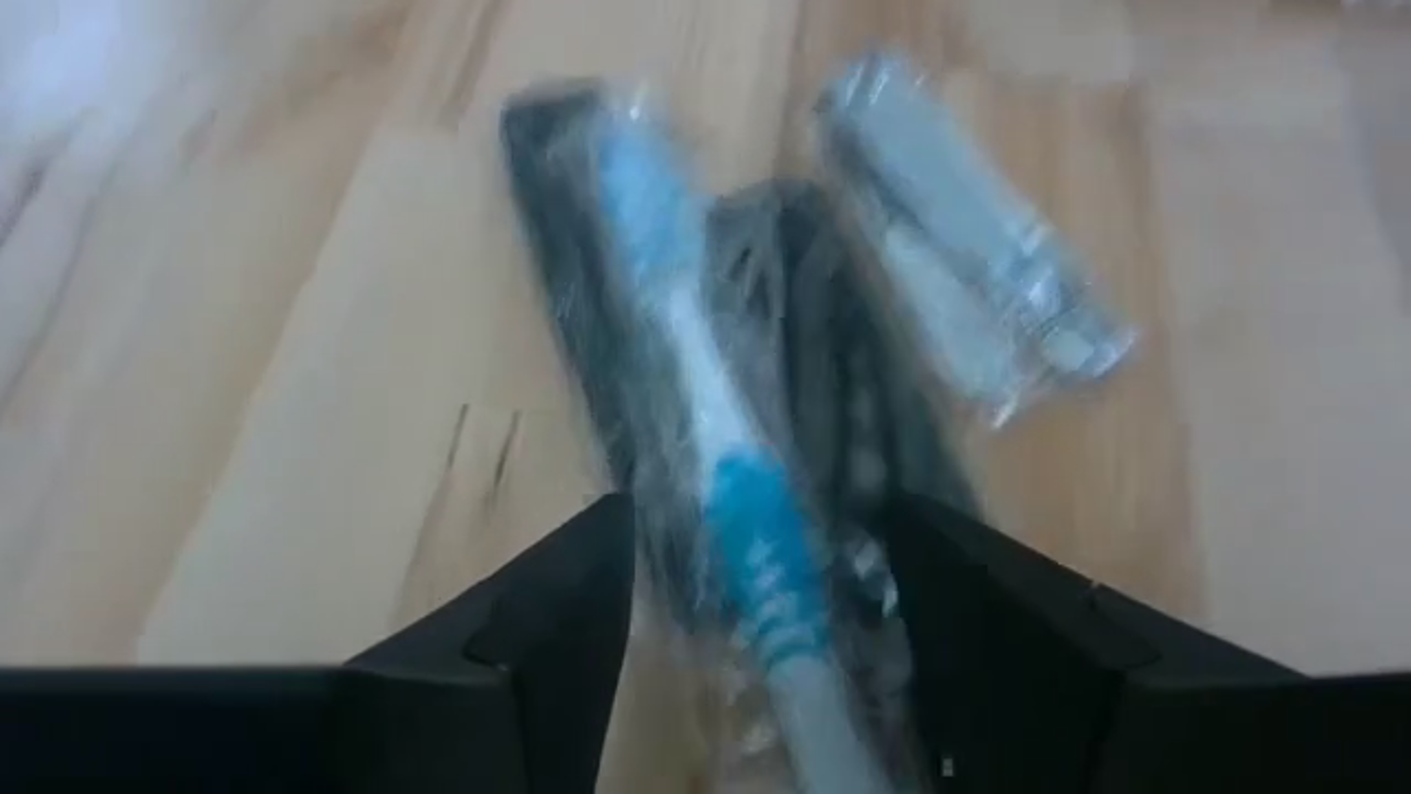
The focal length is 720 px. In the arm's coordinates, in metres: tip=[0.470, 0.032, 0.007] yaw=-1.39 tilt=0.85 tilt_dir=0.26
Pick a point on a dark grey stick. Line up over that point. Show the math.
Dark grey stick: pixel (827, 331)
Spot straight below the gripper: (776, 528)
Error right in the image: about 0.011 m
Error up in the image: about 0.036 m
Image right, in the arm's axes = (cos(yaw), sin(yaw)) = (cos(-1.39), sin(-1.39)) = (0.180, -0.984)
Image up, in the arm's axes = (-sin(yaw), cos(yaw)) = (0.984, 0.180)
Move = error right * image right + error up * image up = 0.011 * (0.180, -0.984) + 0.036 * (0.984, 0.180) = (0.037, -0.004) m
New position = tip + move = (0.470, 0.032) + (0.037, -0.004) = (0.507, 0.028) m
Length of the move = sqrt(0.037^2 + (-0.004)^2) = 0.037 m
Lined up before moving (within 0.02 m)? 0.037 >= 0.02, so no
